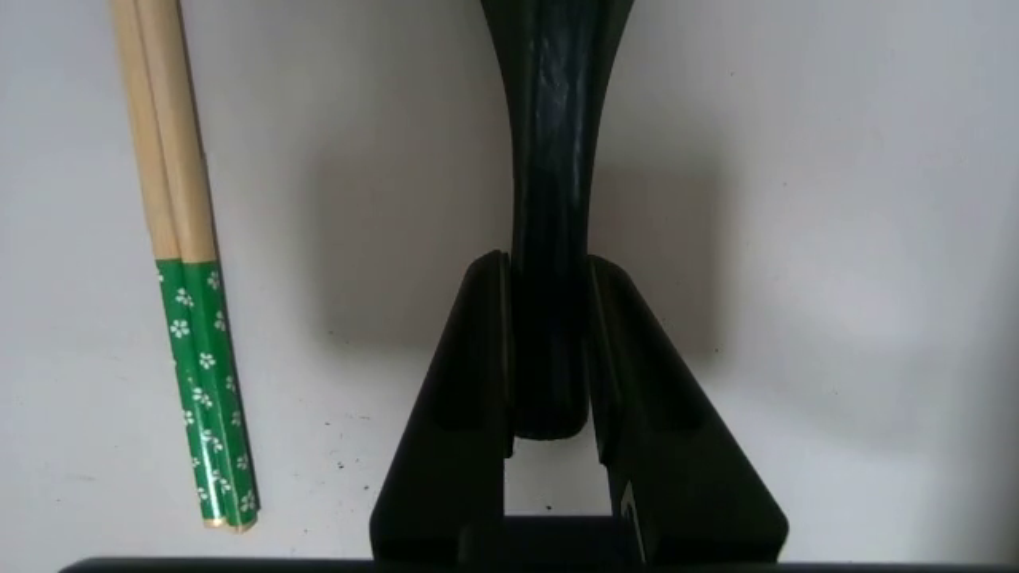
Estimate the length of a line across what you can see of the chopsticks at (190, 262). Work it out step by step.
Actual size ≈ 1.4 cm
Edges: (157, 269), (218, 258)
Size in the image = √((218 − 157)² + (269 − 258)²) = 62 px
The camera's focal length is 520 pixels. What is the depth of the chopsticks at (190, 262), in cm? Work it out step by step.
Depth = focal length × actual size / size in the image = 520 × 1.4 / 62 = 11.7 cm
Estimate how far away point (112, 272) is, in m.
0.127
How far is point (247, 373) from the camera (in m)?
0.134
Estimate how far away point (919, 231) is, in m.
0.122
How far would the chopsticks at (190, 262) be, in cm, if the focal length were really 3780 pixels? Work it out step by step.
Depth = focal length × actual size / size in the image = 3780 × 1.4 / 62 = 85.4 cm
